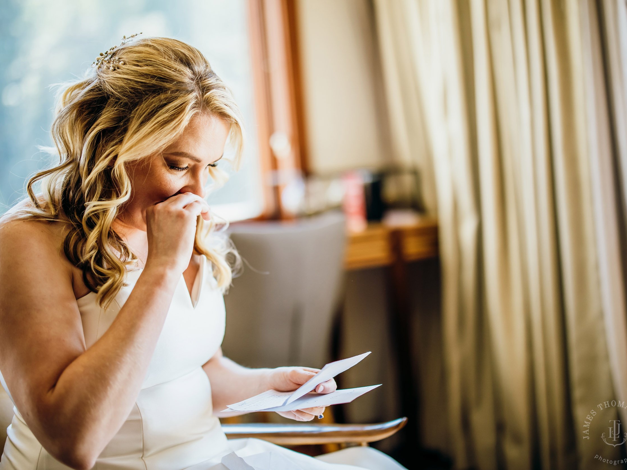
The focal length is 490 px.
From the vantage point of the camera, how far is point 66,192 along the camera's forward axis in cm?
73

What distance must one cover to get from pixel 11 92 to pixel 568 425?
195 centimetres

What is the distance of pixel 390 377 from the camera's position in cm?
227

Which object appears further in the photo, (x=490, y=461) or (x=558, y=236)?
(x=490, y=461)

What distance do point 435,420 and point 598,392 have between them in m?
0.84

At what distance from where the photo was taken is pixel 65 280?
0.65 metres

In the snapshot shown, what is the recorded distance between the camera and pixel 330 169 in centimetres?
224

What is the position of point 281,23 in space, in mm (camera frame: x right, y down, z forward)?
(-141, -917, 2126)

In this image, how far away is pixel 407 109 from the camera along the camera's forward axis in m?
2.08

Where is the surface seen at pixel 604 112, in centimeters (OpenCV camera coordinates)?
(73, -31, 125)

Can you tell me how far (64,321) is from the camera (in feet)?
1.98

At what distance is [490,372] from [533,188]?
676mm

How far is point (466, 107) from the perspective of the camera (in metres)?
1.70

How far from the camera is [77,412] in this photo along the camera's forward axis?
0.55 m

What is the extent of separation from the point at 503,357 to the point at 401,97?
1118 millimetres

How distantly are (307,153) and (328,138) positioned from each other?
0.38 feet

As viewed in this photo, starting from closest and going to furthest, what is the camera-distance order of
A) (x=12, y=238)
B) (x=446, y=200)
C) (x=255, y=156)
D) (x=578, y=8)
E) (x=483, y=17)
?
(x=12, y=238) < (x=578, y=8) < (x=483, y=17) < (x=446, y=200) < (x=255, y=156)

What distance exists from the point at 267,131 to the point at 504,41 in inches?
41.9

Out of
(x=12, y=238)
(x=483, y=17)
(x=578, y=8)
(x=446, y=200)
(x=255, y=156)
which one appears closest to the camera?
(x=12, y=238)

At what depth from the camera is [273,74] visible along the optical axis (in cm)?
217

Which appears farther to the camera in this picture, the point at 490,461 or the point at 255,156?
the point at 255,156

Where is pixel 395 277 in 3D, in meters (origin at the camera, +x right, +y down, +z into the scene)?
(0.32, 0.17, 1.92)
